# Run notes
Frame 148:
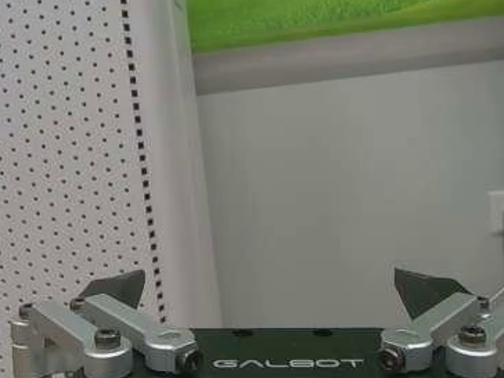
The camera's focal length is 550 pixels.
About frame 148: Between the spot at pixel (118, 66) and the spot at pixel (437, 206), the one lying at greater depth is the spot at pixel (437, 206).
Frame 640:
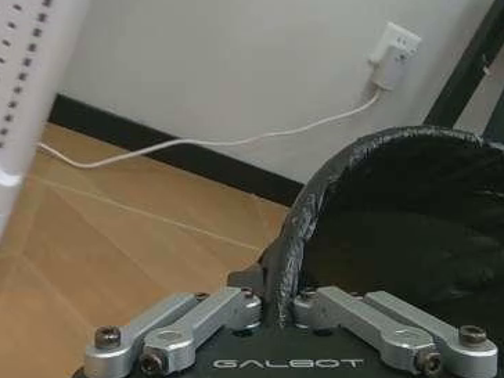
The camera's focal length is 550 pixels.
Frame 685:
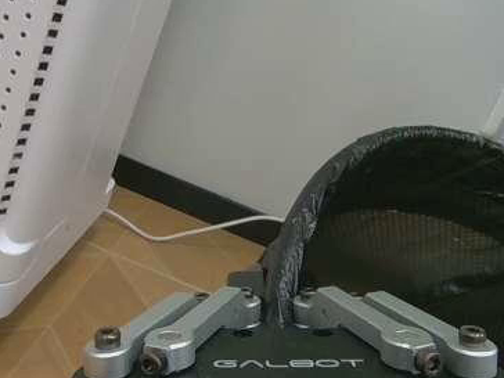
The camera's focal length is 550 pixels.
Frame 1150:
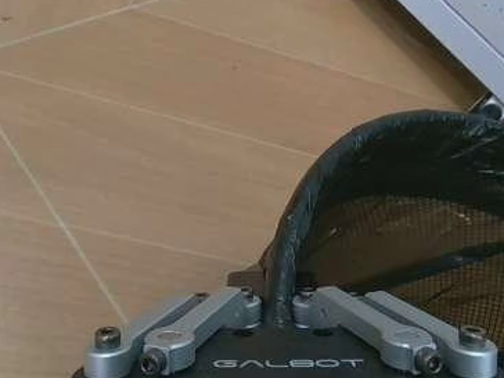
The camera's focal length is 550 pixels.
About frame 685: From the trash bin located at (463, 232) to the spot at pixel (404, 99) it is 69 cm.
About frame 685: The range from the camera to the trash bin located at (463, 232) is 29 cm.
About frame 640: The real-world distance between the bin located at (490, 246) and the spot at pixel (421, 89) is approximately 91 cm.
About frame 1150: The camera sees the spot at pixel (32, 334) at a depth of 42 cm.
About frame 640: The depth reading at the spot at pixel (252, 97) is 107 cm.
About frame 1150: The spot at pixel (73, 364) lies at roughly 41 cm from the camera.
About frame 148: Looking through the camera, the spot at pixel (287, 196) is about 112 cm away.
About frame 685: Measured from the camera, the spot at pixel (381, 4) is 89 cm away.
